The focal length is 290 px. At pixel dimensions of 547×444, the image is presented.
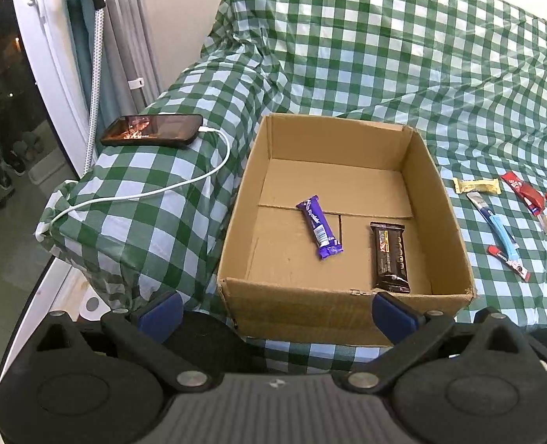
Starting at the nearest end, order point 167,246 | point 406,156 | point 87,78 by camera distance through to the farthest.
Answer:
point 167,246
point 406,156
point 87,78

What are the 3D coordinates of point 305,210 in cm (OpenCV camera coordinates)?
(4.9, -1.7, 43.9)

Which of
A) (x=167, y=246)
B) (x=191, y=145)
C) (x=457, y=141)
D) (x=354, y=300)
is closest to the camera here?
(x=354, y=300)

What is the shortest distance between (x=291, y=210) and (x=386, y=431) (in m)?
0.427

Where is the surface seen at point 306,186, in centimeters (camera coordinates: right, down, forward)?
(5.7, -6.1, 49.9)

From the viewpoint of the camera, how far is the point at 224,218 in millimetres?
463

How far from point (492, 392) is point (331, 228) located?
0.400 m

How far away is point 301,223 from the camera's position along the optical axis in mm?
446

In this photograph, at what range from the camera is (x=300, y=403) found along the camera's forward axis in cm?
5.2

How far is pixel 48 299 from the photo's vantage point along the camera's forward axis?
802 mm

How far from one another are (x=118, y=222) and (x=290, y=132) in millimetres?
334

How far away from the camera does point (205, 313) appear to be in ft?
1.261

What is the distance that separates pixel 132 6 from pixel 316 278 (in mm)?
989

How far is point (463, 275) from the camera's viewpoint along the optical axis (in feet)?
0.892

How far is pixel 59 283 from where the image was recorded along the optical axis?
866 mm

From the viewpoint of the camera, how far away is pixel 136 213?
1.013 feet

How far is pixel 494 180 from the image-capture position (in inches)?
19.60

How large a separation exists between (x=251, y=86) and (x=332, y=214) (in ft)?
1.131

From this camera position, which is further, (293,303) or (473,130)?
(473,130)

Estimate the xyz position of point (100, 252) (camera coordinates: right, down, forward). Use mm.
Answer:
(-189, 33, 277)

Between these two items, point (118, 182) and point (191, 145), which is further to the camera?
point (191, 145)

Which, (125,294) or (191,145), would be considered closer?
(125,294)

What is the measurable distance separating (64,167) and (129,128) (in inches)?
33.78
